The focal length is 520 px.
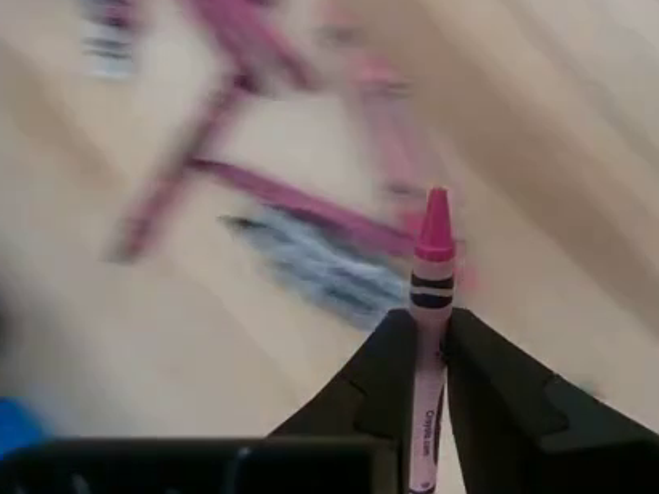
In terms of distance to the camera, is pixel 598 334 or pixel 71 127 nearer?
pixel 598 334

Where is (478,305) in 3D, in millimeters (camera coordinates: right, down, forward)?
(56, 22, 192)

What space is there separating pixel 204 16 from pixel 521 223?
14.4 centimetres

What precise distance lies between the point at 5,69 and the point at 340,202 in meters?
0.155

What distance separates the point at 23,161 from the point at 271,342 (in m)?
0.133

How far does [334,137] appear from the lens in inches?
7.81

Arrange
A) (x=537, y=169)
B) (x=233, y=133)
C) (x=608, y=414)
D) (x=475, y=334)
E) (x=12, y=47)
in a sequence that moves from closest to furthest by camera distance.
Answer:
(x=608, y=414) < (x=475, y=334) < (x=537, y=169) < (x=233, y=133) < (x=12, y=47)

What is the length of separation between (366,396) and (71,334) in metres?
0.210

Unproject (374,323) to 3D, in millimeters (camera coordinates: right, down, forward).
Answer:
(17, 29, 196)

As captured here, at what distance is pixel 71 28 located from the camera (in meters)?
0.222

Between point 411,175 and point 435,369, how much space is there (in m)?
0.101

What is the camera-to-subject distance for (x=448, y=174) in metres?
0.189

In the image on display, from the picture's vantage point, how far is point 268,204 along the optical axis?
20.5 centimetres

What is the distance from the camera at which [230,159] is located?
21.0 centimetres

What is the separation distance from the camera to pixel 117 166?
225 millimetres

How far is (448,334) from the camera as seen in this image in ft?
0.317

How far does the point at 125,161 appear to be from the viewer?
0.223 meters

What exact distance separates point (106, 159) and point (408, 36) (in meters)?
0.133

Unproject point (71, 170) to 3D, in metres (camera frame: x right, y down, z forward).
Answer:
(-0.108, -0.032, 0.231)

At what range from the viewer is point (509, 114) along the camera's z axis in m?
0.180

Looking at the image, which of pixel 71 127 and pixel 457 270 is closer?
pixel 457 270

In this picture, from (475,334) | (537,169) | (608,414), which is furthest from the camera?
(537,169)

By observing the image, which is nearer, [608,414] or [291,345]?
[608,414]
